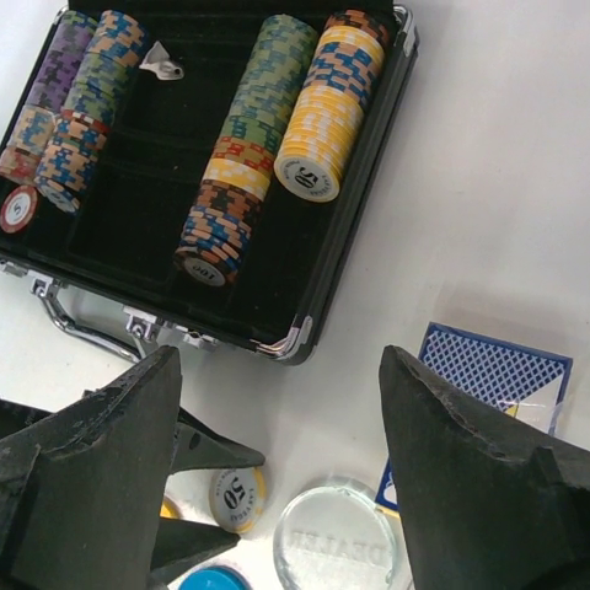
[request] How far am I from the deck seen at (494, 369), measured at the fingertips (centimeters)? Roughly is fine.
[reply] 13 centimeters
